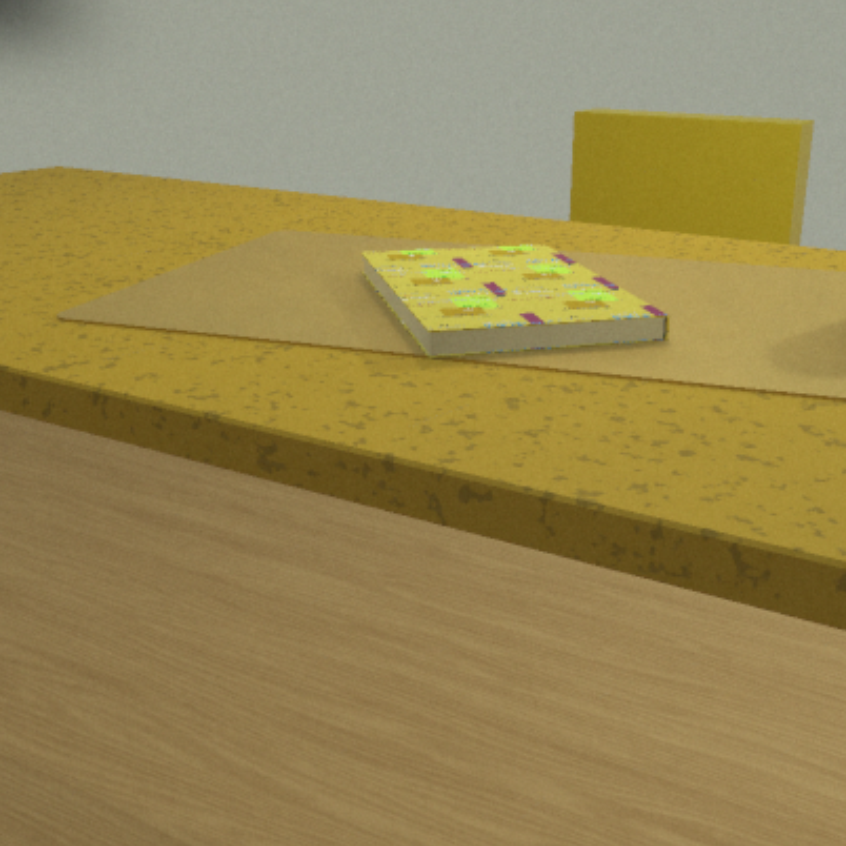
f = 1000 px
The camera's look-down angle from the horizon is 22°.
